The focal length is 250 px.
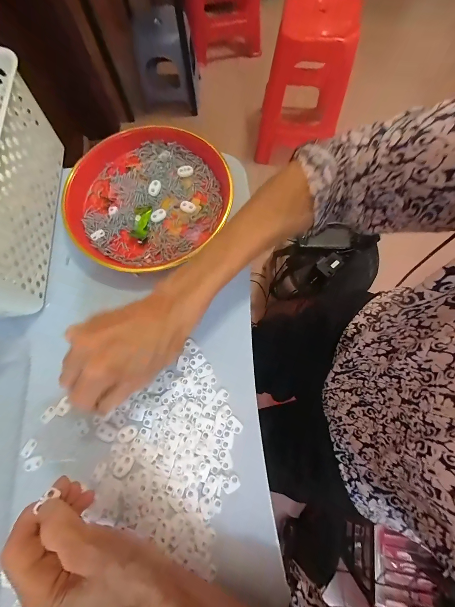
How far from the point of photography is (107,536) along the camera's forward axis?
0.623ft

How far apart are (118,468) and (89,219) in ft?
1.018

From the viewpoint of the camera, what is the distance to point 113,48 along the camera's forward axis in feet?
4.093

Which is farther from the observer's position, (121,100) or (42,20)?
(121,100)

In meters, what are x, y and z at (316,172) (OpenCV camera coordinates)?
(0.080, -0.118, 0.228)

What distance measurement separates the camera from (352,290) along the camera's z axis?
2.202 ft

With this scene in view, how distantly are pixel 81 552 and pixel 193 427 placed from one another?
12.2 cm

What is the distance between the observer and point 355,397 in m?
0.344

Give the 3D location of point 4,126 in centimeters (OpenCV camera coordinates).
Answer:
(-24.0, -19.1, 27.1)

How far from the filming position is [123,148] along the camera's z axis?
0.370 m

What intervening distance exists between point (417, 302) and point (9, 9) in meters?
1.858

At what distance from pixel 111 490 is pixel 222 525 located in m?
0.117

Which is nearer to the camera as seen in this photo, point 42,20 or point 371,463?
point 371,463

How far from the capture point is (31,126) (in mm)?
309

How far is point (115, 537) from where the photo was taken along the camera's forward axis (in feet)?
0.628

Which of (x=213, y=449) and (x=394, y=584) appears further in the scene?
(x=394, y=584)

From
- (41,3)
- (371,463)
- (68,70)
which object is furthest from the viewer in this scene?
(68,70)

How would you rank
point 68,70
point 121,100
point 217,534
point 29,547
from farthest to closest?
point 121,100 > point 68,70 > point 217,534 > point 29,547

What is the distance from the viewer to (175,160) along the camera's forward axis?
0.372 meters

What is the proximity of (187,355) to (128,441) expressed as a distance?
0.108m

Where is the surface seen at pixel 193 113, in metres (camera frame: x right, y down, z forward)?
(-0.212, -1.184, 1.567)

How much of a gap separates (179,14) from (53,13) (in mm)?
549

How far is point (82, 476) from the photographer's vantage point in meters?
0.263
